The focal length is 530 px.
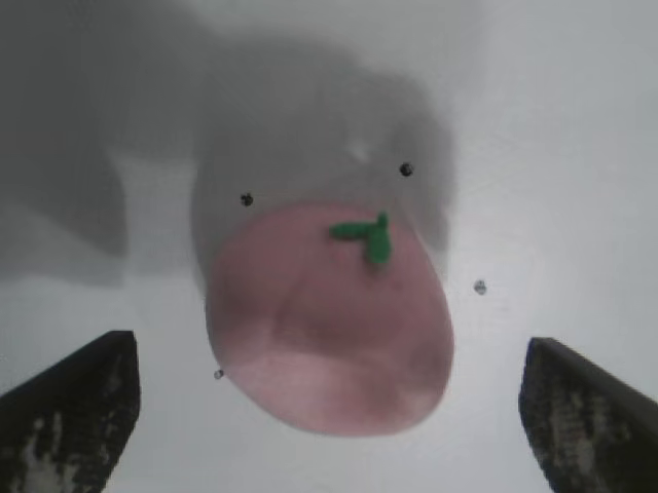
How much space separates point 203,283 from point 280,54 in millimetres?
62

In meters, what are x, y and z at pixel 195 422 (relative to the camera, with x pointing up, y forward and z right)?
(-0.052, 0.148, -0.038)

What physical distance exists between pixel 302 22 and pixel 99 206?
68 millimetres

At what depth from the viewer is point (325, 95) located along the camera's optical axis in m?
0.129

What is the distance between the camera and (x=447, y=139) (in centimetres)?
13.4

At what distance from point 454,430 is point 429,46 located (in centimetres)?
10.7

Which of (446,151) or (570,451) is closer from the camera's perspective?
(570,451)

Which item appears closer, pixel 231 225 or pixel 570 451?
pixel 570 451

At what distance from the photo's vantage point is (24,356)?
14.0cm

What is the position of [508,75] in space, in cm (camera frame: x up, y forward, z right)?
(4.0, 13.1, 4.3)

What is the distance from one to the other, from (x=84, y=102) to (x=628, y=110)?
134 mm

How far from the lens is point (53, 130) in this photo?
0.128m

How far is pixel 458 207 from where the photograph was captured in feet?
0.455

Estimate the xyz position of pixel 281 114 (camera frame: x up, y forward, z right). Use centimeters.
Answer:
(3.0, 13.0, -1.3)

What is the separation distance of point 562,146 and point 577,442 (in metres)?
0.073

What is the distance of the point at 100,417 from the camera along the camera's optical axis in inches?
4.03

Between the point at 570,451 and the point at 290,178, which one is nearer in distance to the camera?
the point at 570,451

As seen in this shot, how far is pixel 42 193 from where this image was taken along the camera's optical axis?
0.431 feet

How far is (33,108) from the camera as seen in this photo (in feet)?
0.415

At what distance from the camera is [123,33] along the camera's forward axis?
12.3cm

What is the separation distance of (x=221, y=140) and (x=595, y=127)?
0.311 feet
